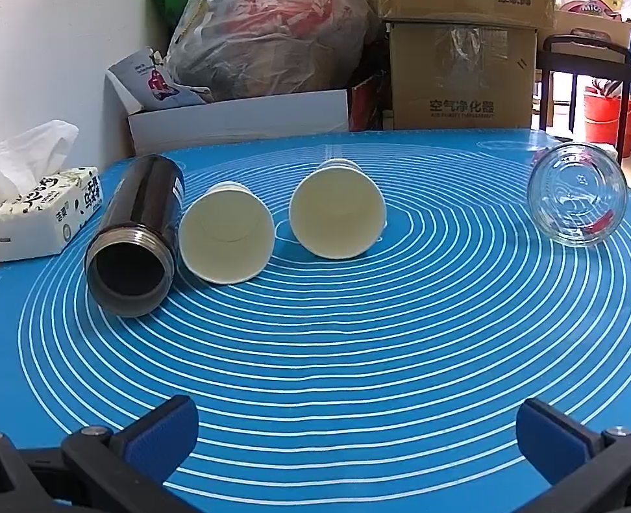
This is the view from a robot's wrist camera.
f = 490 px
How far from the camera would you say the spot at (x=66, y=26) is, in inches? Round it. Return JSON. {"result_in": 23}
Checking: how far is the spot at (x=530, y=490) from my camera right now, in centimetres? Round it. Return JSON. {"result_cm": 17}
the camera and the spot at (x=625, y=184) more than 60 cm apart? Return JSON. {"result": false}
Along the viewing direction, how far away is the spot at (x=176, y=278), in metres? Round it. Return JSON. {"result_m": 0.37}
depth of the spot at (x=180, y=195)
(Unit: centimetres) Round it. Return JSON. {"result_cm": 43}
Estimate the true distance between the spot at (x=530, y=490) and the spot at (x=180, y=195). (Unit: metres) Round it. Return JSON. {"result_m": 0.36}
